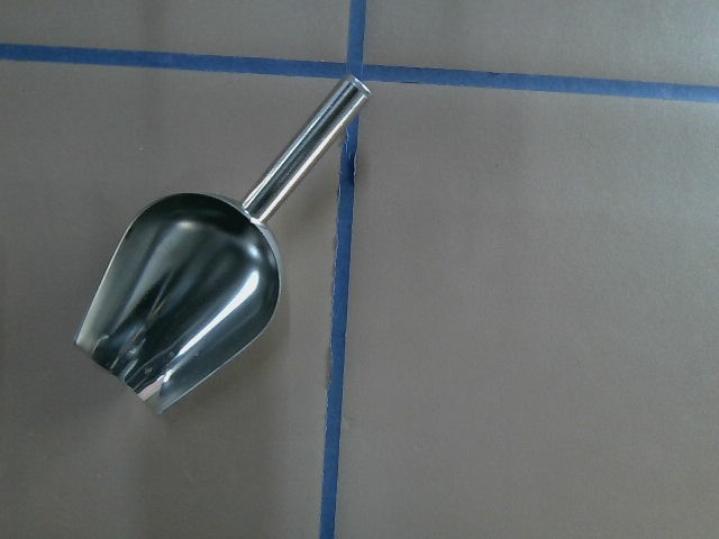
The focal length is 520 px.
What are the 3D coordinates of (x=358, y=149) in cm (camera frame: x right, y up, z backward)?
(-0.1, 7.6, -33.5)

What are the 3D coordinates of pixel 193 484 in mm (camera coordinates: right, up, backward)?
(-112, -145, -348)

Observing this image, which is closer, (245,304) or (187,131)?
(245,304)

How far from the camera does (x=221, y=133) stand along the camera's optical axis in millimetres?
333

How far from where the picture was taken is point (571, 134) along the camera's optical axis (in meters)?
0.335

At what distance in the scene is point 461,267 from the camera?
1.117ft

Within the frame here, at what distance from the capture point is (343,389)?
1.131 feet

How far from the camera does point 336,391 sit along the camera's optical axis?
0.345 meters

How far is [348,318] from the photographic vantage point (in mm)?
342

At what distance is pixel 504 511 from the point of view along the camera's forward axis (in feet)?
1.151

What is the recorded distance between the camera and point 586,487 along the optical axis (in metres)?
0.350

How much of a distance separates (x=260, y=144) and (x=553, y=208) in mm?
194

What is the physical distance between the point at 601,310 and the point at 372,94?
206 millimetres

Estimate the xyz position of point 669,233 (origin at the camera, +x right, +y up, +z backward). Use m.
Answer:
(0.202, 0.023, -0.340)

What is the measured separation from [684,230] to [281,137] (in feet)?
0.887

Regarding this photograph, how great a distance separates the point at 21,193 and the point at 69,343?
0.101 metres

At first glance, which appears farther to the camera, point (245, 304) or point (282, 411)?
point (282, 411)

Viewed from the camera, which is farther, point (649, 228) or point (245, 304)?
point (649, 228)

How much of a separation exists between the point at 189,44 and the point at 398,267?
195mm

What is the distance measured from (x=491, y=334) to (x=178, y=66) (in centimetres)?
26.6

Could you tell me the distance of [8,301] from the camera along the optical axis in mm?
339
